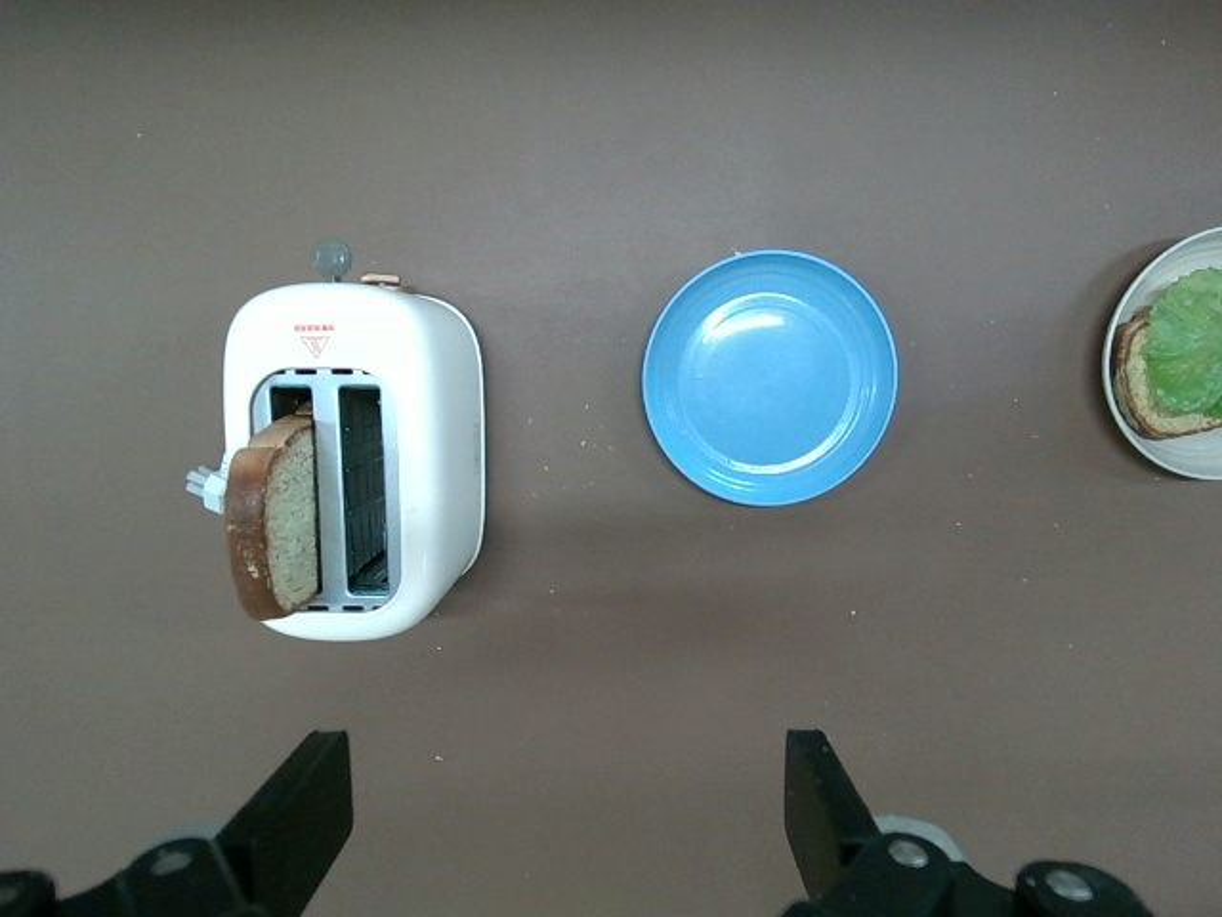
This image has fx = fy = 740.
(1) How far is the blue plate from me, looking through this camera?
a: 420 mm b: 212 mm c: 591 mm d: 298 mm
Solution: c
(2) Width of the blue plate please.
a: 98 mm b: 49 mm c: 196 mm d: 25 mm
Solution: c
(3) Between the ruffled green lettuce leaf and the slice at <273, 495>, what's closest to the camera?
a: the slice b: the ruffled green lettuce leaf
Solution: a
